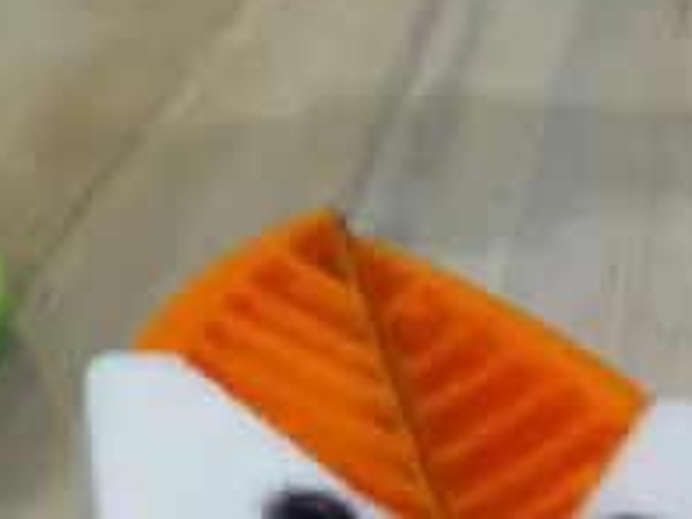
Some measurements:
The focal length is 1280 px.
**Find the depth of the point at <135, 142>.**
Estimated at 513 mm.

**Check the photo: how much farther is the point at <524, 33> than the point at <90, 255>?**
Around 185 mm, I think.

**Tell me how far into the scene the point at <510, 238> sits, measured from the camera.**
Somewhere near 504 mm.

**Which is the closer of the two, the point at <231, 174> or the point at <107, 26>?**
The point at <231, 174> is nearer the lens.

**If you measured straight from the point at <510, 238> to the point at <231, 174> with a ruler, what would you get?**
105 mm or so.

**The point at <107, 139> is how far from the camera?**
I'd say 512 mm.

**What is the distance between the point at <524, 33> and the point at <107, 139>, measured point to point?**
Roughly 223 mm.

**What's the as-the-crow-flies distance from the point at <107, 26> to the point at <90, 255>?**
Roughly 173 mm in a straight line.

